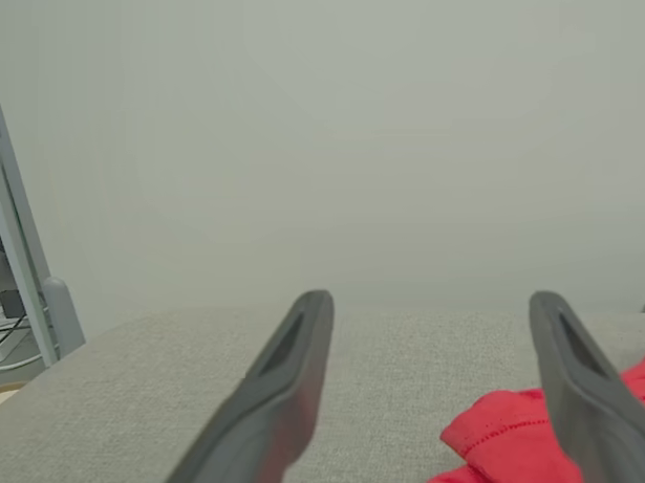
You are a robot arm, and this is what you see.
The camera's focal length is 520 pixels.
Depth-wise, which is further back, point column 496, row 29 or point column 143, row 358? Reply in plain English.
Farther: point column 496, row 29
What's the distance to point column 232, row 99 from the camera position? Answer in mm. Reply in plain English.
Somewhere near 737 mm.
Compute the depth of point column 293, row 242 in camera coordinates. Answer in mm. Reply in plain English.
Its depth is about 786 mm.
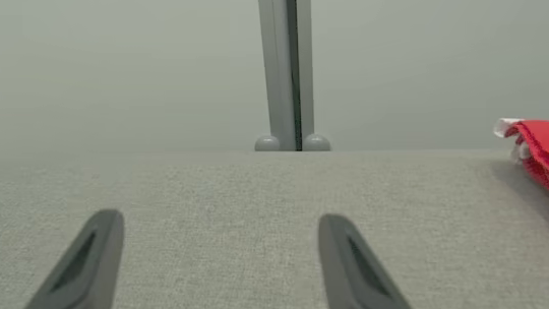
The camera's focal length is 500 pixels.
Depth-wise, which is further back, point column 134, row 148 or point column 289, row 254? Reply in plain English.
Farther: point column 134, row 148
What's the distance to point column 425, row 112 from the camera position? Answer in mm. Reply in plain English.
Somewhere near 680 mm.
Compute the depth of point column 331, row 86 in camera coordinates. Answer in mm. Reply in plain English.
Its depth is about 683 mm.
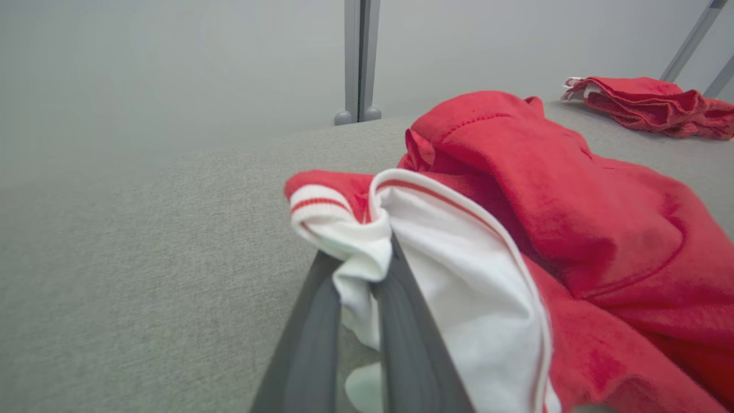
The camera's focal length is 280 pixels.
Depth-wise, which is further back, point column 497, row 170 or point column 473, row 39? Reply in plain English.
Farther: point column 473, row 39
What's the distance to point column 123, row 120 from the camera position? Answer in mm. Reply in plain English.
Somewhere near 462 mm.
Compute the depth of point column 100, row 162 in camera coordinates. Answer in mm. Reply in plain English.
Its depth is about 491 mm.
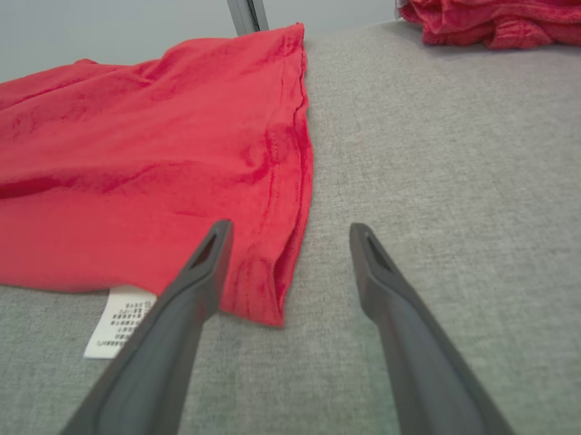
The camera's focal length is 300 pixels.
Depth-wise, which is further back, point column 182, row 217 or point column 505, row 239? Reply in plain English.
Farther: point column 182, row 217
What's the distance to point column 120, row 217 from the camera position? Answer in mm. Reply in plain English.
Somewhere near 153 mm.
Compute the depth of point column 394, row 173 in camera coordinates. Answer in mm. Reply in plain English.
Its depth is about 140 mm.
